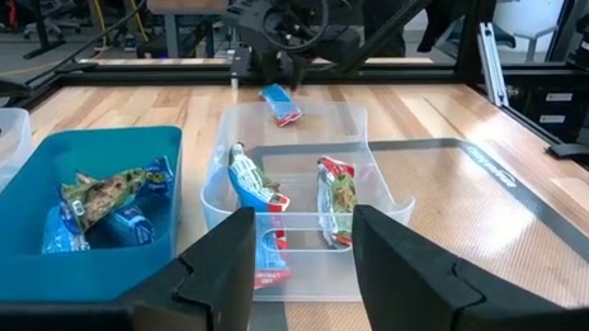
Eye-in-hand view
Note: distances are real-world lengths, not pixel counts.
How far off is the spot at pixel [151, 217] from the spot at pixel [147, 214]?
0.4 cm

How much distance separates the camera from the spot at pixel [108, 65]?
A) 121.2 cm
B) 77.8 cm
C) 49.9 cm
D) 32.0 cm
B

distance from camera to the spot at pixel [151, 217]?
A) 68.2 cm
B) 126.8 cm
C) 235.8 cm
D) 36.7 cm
D

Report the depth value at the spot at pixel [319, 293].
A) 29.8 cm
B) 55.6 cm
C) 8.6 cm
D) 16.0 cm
A

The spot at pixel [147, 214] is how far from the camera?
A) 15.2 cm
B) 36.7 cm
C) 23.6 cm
B

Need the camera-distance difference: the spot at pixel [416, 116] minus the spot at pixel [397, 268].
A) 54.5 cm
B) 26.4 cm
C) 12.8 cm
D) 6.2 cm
A

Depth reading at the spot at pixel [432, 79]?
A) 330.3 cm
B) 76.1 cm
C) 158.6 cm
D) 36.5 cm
B

